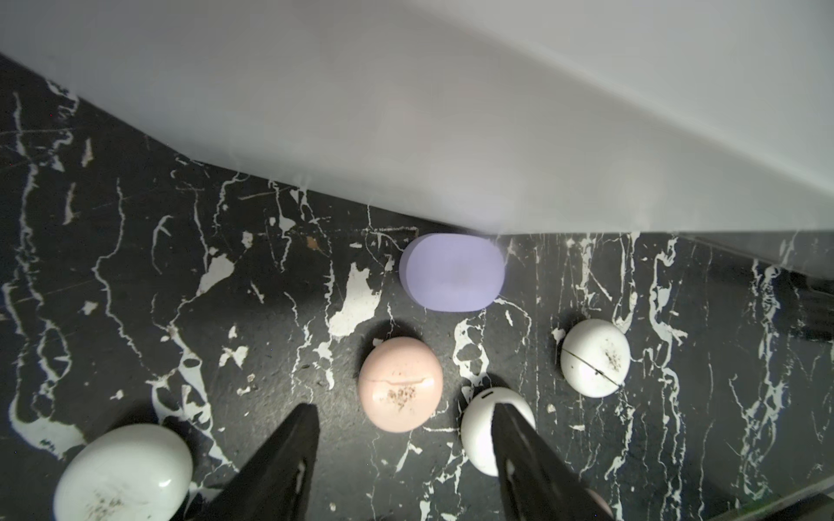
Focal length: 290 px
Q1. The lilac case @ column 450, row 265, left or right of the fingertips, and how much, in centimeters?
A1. Right 2.3 centimeters.

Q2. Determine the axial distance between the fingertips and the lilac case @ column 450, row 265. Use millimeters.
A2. 76 millimeters.

